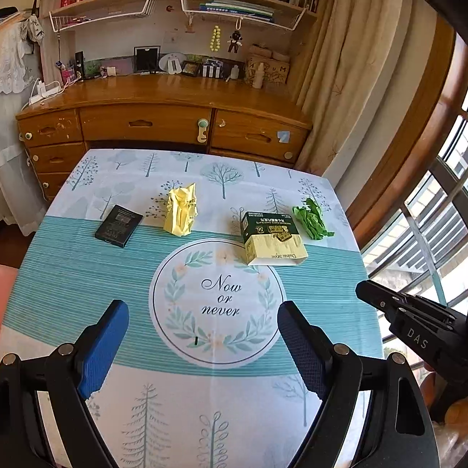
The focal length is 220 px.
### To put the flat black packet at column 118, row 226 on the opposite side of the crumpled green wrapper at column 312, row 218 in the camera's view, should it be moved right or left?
right

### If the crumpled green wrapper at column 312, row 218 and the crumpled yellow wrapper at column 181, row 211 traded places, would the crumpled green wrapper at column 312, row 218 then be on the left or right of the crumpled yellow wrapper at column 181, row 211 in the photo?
left

